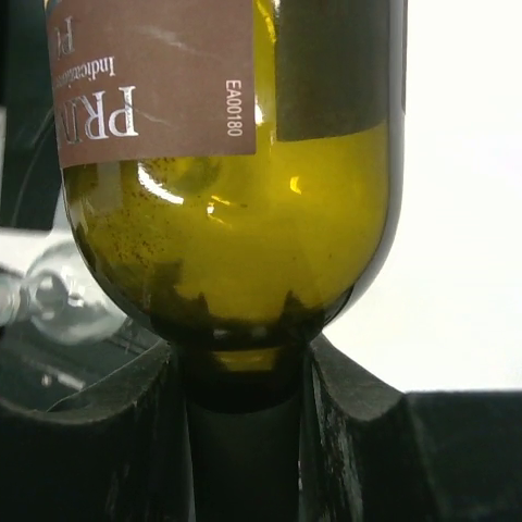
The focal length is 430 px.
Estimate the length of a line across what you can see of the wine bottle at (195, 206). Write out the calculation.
Physical span ≈ 6.8 cm
Edges: (66, 206), (387, 206)
Span in the image = 387 − 66 = 321 px
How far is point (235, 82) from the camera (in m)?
0.071
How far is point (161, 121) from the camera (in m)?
0.073
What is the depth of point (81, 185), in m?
0.084
